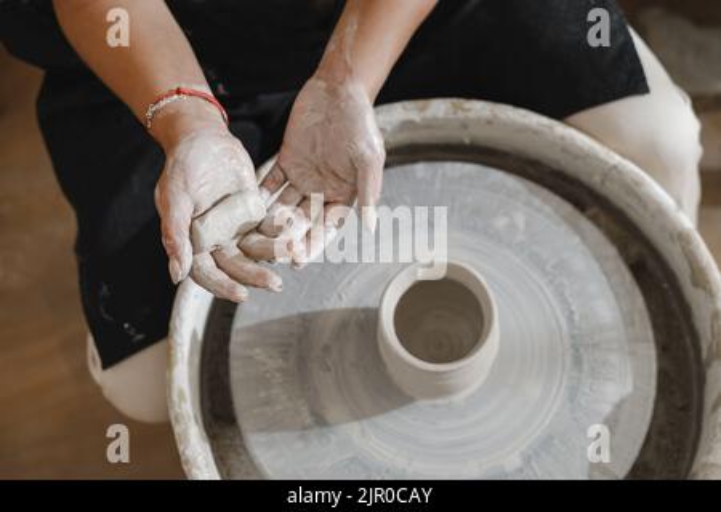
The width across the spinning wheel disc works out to 33 centimetres.
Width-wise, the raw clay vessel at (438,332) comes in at 9 centimetres.
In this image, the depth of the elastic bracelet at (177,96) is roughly 98 centimetres.
